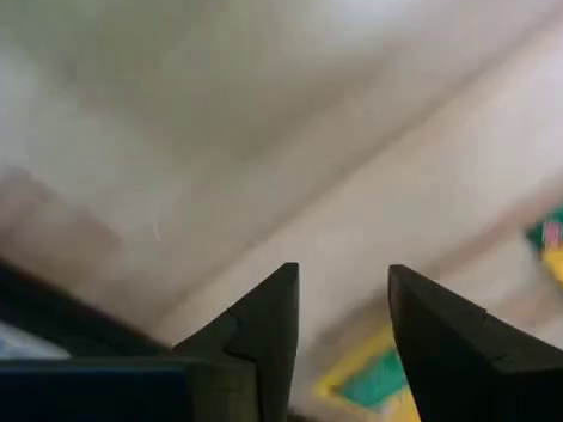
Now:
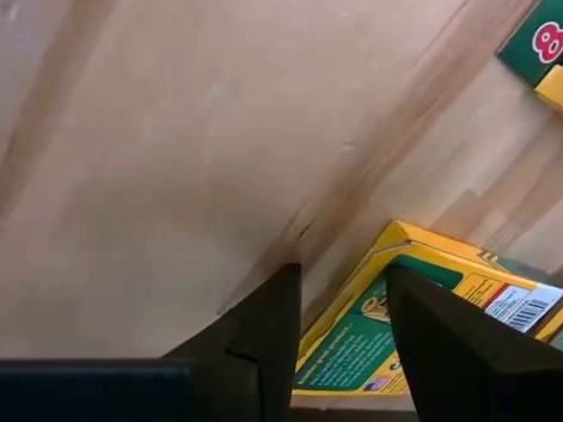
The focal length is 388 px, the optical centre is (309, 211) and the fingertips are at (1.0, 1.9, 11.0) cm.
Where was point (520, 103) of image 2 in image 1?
[528, 263]
